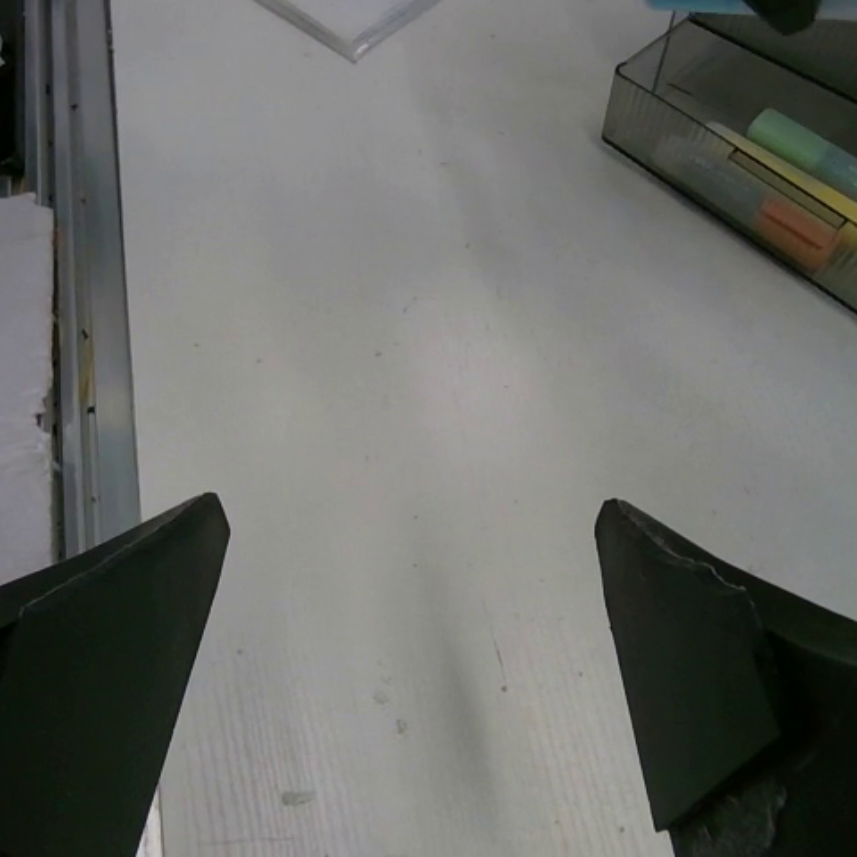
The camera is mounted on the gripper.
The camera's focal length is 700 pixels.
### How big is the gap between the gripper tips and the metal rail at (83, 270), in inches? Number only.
14.5

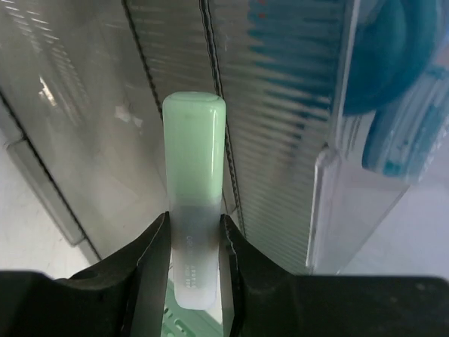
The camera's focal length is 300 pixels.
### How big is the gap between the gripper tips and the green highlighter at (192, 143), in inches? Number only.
2.0

